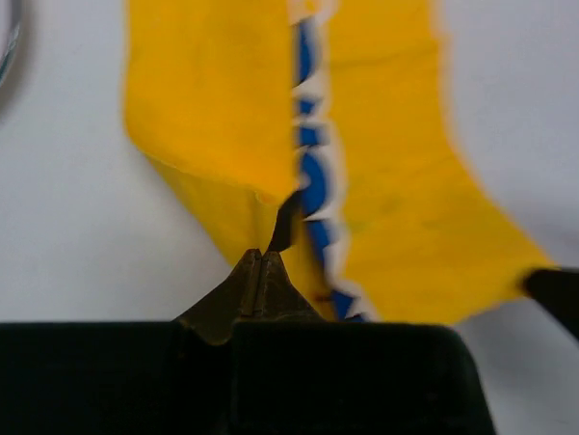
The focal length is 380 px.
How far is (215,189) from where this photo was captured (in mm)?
238

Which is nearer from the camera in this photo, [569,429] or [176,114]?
[176,114]

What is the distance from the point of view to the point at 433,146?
0.28m

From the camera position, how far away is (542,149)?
0.948ft

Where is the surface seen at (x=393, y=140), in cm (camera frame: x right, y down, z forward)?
(7.4, -5.5, 27.1)

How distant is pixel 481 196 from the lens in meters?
0.28

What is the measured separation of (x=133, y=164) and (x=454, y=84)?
241mm

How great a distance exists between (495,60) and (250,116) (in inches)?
7.36

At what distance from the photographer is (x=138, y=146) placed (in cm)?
24.9

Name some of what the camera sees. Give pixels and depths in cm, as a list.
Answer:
- cloth (217, 98): 25.3 cm

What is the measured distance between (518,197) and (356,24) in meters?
0.17

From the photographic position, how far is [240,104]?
0.26m

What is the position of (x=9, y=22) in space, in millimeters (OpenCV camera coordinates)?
(-195, -135, 254)

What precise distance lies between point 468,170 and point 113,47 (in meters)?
0.27

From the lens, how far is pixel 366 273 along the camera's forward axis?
0.853ft

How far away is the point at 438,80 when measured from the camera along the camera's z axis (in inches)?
10.96

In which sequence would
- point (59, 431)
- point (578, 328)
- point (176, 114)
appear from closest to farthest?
1. point (59, 431)
2. point (578, 328)
3. point (176, 114)

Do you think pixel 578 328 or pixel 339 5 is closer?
pixel 578 328
